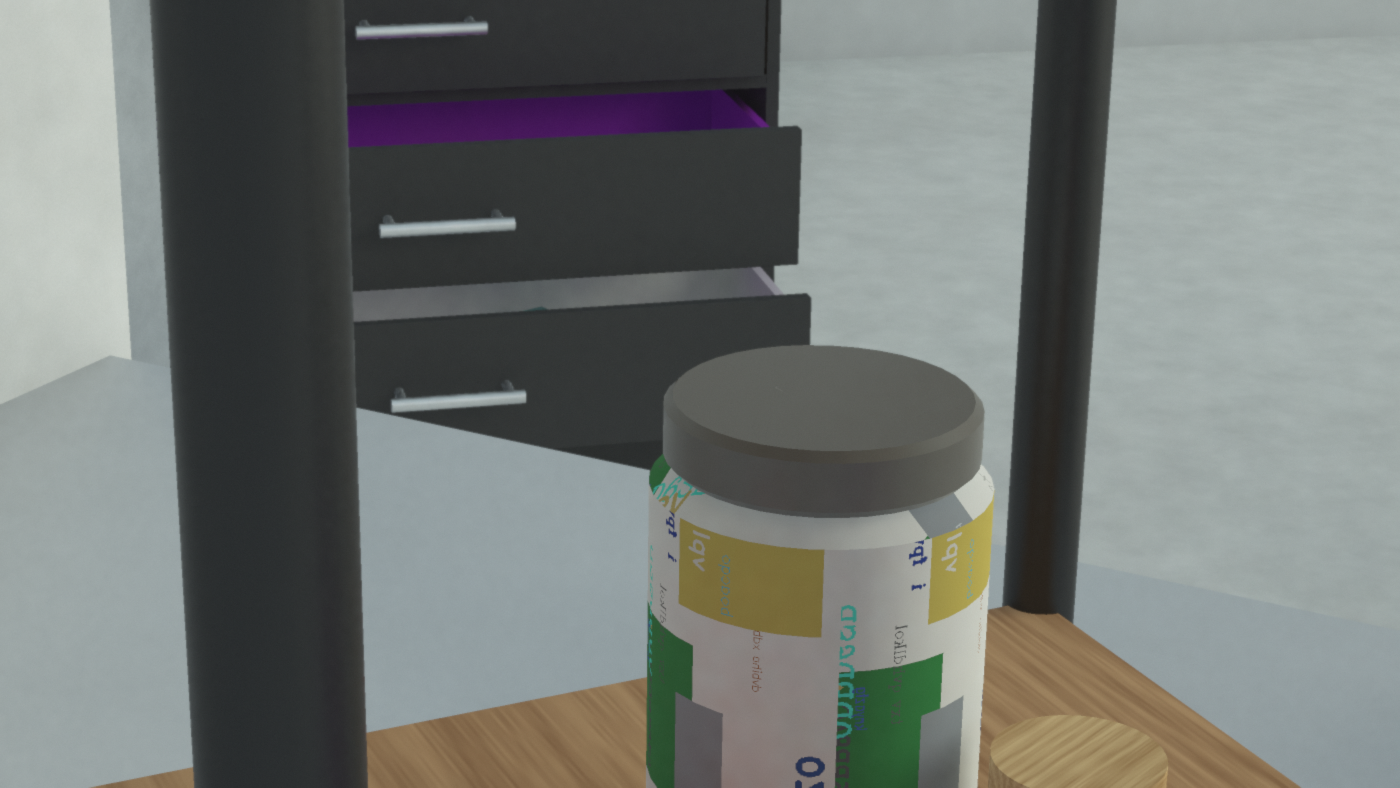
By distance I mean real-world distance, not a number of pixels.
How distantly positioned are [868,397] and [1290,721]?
226 mm

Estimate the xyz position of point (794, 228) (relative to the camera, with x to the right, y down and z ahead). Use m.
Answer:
(0.079, -0.139, 2.261)

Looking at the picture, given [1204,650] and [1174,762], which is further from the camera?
[1204,650]

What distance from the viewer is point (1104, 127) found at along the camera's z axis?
0.73m

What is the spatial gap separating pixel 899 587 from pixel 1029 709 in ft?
0.55

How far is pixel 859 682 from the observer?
56.8cm

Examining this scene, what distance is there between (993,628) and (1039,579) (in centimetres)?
2.0

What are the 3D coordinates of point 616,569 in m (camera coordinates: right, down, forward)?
(-0.026, 0.055, 0.837)

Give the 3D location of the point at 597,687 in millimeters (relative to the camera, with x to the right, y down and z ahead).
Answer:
(-28, 79, 727)

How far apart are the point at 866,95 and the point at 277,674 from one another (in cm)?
369.8

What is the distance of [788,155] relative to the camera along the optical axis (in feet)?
7.34

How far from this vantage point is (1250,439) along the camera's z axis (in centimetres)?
267.7

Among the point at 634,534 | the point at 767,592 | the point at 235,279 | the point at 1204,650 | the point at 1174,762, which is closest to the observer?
the point at 235,279

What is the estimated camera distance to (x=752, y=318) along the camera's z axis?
7.327ft

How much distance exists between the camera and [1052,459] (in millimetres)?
758

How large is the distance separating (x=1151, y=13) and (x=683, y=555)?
383.2 centimetres

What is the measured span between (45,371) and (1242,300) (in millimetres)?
2279

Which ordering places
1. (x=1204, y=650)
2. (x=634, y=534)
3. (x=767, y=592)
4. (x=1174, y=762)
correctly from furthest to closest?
(x=634, y=534) → (x=1204, y=650) → (x=1174, y=762) → (x=767, y=592)

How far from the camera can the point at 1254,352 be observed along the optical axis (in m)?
2.92

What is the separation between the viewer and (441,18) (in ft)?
7.39

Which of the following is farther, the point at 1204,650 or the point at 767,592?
the point at 1204,650

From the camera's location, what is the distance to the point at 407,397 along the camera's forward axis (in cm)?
218.4

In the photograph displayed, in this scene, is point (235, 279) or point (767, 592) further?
point (767, 592)
